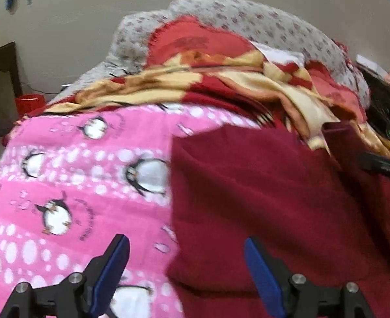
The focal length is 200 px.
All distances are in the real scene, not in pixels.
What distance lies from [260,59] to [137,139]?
0.381 meters

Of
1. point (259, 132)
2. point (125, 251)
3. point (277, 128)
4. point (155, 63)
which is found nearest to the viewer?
point (125, 251)

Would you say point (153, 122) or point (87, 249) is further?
point (153, 122)

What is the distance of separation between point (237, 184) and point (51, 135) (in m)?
0.269

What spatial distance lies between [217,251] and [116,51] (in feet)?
2.880

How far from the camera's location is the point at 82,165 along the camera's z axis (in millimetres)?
217

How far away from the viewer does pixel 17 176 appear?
21.7cm

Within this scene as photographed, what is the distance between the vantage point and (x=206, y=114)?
287mm

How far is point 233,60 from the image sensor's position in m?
0.452

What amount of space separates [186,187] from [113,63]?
804 mm

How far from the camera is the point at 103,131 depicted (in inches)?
9.59

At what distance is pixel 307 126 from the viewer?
0.279m

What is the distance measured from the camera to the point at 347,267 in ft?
0.478

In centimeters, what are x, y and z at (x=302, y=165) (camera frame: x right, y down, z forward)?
(13.5, 0.4, 22.5)

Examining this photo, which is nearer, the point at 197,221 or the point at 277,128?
the point at 197,221

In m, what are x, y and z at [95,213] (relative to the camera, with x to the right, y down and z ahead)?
(-0.104, 0.055, 0.184)

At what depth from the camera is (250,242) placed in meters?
0.101

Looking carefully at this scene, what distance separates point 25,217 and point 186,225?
17.6 cm

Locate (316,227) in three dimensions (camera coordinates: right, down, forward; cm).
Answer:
(13.3, 6.8, 17.8)

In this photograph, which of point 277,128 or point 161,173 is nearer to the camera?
point 161,173

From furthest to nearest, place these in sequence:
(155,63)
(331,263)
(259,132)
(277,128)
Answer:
1. (155,63)
2. (277,128)
3. (259,132)
4. (331,263)

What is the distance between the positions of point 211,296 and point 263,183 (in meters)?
0.126

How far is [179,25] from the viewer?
0.649 metres
